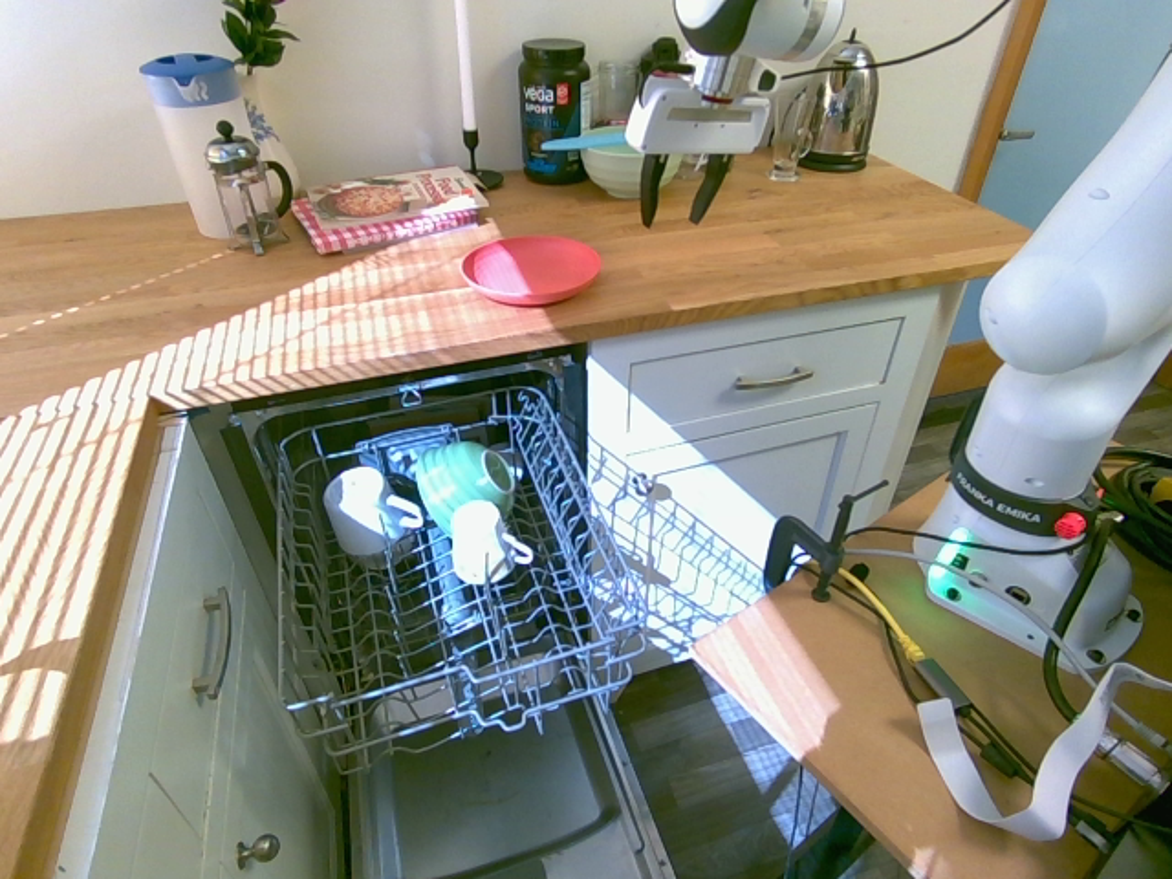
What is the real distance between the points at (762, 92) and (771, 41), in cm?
16.2
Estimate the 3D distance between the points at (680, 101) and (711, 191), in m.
0.153
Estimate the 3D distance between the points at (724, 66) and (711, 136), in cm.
9.1
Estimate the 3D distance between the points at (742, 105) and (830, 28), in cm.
16.4
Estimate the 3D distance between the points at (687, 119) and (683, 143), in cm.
2.8
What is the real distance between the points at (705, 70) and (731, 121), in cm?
9.3
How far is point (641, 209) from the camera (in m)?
0.916
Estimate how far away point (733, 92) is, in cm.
81.8
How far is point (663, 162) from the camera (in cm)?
86.6
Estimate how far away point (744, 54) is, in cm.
71.9
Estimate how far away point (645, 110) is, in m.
0.806
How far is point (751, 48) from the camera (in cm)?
70.5
